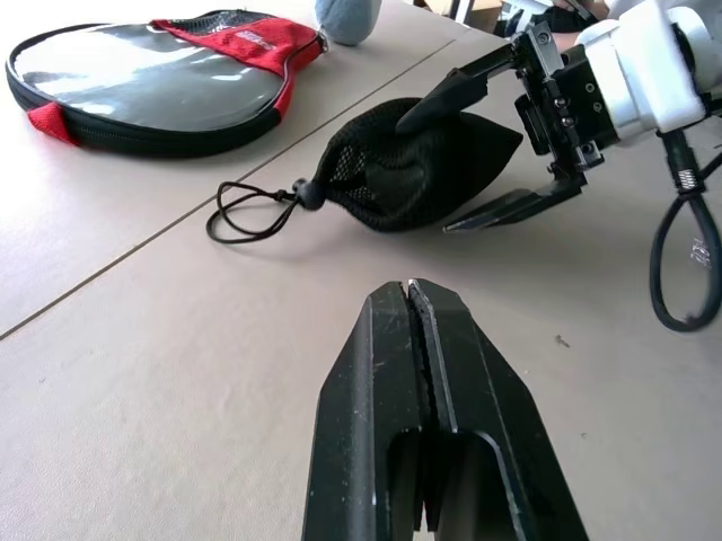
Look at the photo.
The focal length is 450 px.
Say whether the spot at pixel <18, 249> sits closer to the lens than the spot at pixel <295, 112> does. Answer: Yes
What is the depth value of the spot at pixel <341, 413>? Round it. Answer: Around 6 centimeters
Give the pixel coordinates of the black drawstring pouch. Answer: <417, 165>
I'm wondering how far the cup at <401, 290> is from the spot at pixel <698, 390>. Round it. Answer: Not in frame
